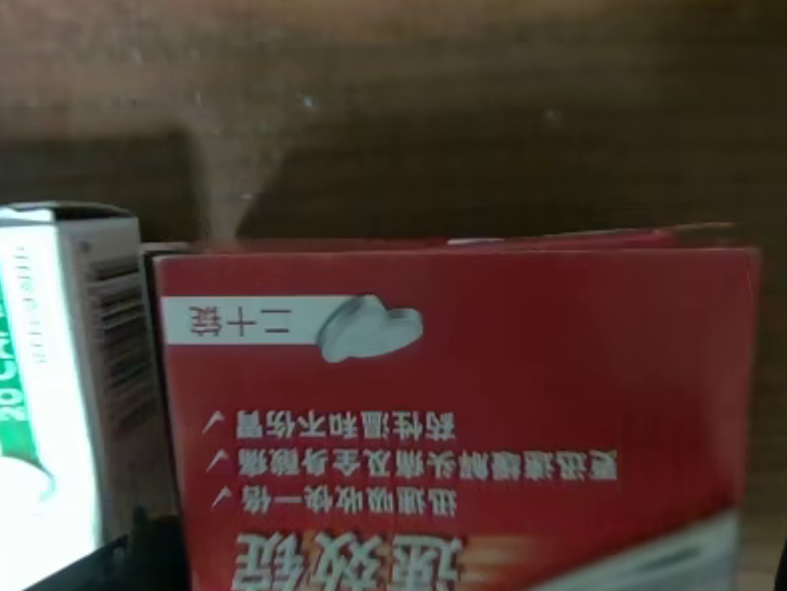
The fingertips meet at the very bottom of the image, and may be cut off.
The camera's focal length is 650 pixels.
Input: What distance lies between the Panadol box at (5, 431) and the tips of the gripper?
Output: 6.7 cm
Input: How far off is the red carton at (459, 407) from the hand's fingertips?
Output: 3.3 cm
